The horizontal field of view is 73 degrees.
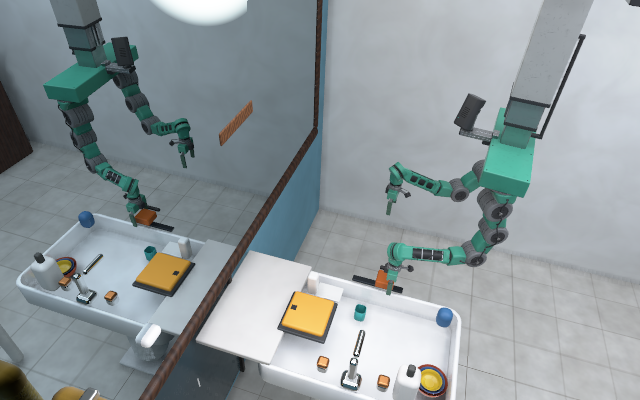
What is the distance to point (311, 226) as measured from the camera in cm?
378.4

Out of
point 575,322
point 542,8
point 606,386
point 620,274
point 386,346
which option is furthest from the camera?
point 620,274

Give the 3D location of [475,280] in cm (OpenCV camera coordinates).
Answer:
(121.0, 62.6, 338.7)

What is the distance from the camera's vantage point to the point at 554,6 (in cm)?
150.6

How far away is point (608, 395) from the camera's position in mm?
2718

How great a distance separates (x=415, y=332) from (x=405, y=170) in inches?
31.86

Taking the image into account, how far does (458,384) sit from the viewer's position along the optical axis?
273.9cm

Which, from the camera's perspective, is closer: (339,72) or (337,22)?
(337,22)

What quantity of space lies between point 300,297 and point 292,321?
13.8 centimetres

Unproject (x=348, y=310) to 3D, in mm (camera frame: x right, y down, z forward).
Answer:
(147, 571, 2248)

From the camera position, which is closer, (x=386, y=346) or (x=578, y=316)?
(x=386, y=346)

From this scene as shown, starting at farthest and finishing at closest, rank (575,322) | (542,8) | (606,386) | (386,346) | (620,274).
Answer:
(620,274) > (575,322) > (606,386) > (386,346) > (542,8)

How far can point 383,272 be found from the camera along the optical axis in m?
2.189

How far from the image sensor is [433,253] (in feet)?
6.686

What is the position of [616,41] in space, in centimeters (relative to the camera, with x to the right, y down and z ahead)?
(167.5, -89.5, 245.9)

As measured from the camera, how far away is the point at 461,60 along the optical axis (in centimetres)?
278.0

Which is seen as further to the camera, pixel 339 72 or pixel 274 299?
pixel 339 72

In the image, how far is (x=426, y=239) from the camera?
3711 mm

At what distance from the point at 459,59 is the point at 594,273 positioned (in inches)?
82.41

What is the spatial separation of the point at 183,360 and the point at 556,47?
194.2 centimetres

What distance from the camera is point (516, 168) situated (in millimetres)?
1759

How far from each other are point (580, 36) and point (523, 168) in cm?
51.5

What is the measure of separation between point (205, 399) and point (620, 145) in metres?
2.934
